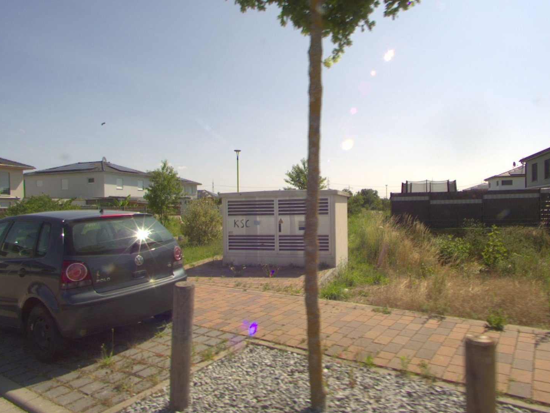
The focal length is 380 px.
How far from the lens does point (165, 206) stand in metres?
25.9

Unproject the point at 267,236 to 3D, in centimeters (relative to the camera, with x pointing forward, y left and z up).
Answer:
(890, 16, -67)

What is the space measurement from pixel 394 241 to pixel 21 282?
368 inches

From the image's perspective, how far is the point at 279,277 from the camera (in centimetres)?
761

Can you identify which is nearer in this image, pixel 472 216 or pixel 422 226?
pixel 422 226

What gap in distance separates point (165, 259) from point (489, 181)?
76.5 meters

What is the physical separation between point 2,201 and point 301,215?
38.3 meters

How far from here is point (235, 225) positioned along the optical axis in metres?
9.21

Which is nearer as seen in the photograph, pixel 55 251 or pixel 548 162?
pixel 55 251

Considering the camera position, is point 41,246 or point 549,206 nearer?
point 41,246

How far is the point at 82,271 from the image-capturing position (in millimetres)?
3793

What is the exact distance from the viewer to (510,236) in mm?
16156

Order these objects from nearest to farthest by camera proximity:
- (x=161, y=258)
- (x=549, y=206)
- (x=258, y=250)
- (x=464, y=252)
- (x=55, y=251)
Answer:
(x=55, y=251) < (x=161, y=258) < (x=258, y=250) < (x=464, y=252) < (x=549, y=206)

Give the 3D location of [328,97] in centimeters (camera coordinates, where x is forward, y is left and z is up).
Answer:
(243, -35, 68)

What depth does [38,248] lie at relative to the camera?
408cm

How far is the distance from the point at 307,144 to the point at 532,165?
46406 mm

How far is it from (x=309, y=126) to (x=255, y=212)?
265 inches

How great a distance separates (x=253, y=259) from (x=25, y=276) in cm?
546

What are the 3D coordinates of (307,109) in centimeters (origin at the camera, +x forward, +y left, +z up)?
(242, -21, 60)

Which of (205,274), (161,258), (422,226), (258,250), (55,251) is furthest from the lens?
(422,226)

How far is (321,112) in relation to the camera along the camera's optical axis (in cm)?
247

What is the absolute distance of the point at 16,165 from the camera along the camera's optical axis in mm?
37488

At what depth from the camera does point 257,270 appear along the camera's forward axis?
8.47 metres
